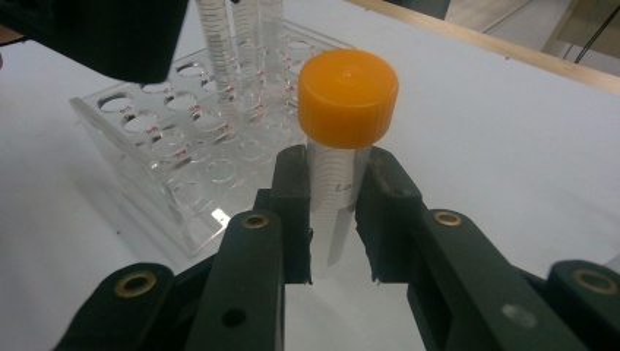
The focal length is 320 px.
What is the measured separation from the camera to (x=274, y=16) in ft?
0.721

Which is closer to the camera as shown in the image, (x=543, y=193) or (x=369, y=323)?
(x=369, y=323)

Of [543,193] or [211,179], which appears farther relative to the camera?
[543,193]

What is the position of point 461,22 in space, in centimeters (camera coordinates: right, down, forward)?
(103.4, -104.1, 215.3)

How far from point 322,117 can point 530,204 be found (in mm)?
223

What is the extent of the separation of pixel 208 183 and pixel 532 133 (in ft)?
0.894

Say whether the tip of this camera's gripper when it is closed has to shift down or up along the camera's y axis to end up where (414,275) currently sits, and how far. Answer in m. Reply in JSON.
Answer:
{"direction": "down", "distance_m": 0.018}

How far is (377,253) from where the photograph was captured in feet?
0.259

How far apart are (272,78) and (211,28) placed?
4.7cm

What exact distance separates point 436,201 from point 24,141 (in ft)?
1.031

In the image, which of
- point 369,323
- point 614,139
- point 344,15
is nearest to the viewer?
point 369,323

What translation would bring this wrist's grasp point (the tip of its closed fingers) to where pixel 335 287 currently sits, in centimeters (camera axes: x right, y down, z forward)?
(0.6, 5.6, 6.4)

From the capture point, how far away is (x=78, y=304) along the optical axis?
165mm

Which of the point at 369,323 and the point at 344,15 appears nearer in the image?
the point at 369,323

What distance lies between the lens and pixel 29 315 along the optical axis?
0.161 metres

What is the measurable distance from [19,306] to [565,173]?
36.3cm

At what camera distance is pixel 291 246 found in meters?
0.077

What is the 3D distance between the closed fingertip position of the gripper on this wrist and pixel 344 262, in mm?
87

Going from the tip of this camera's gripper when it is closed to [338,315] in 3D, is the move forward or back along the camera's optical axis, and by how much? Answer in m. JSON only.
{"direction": "forward", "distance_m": 0.054}

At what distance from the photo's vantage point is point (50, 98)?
0.284 meters

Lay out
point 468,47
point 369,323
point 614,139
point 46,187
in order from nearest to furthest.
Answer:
point 369,323 → point 46,187 → point 614,139 → point 468,47

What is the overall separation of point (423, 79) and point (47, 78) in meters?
0.373

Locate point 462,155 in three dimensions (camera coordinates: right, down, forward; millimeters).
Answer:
(122, -16, 253)

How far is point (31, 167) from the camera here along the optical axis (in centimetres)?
22.8

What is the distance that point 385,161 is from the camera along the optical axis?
89 millimetres

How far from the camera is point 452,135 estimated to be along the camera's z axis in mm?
271

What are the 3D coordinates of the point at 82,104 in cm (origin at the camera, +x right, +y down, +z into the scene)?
(-11.9, -3.7, 16.5)
